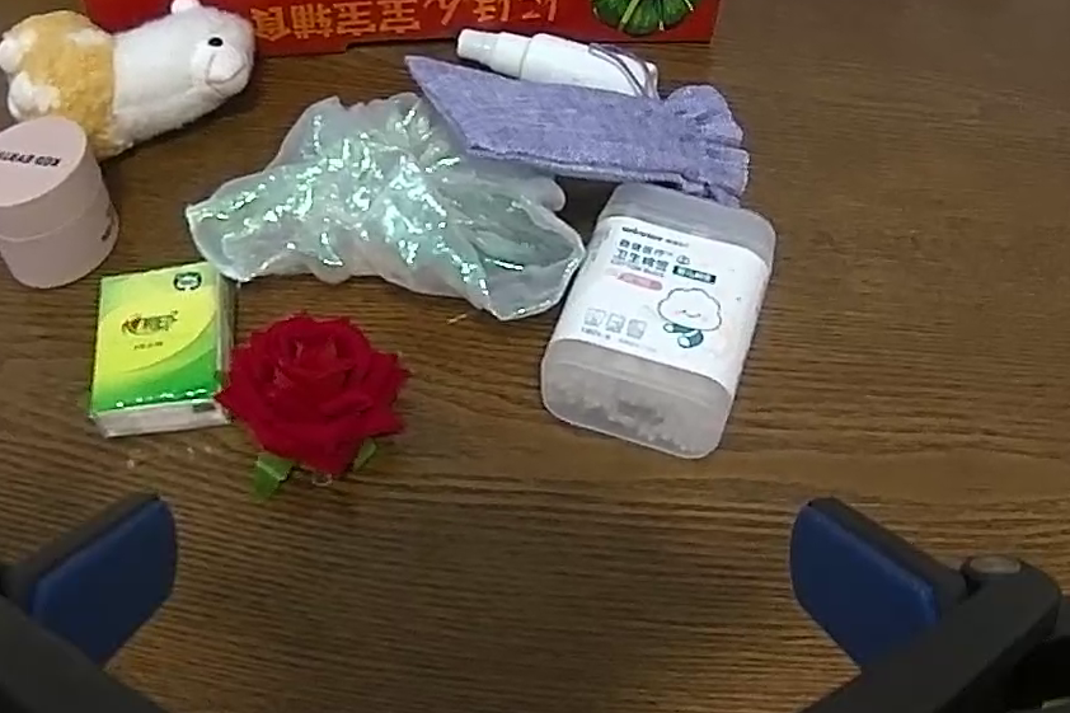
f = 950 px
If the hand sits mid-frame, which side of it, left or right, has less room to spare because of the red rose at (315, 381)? left
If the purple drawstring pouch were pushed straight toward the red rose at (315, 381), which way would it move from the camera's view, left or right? left
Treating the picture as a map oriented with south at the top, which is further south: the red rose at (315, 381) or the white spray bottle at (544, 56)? the white spray bottle
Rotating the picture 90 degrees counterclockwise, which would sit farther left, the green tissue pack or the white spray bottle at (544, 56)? the white spray bottle
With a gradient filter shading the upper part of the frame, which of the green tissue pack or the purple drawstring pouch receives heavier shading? the purple drawstring pouch
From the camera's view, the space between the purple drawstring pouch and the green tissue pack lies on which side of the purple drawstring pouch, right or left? left
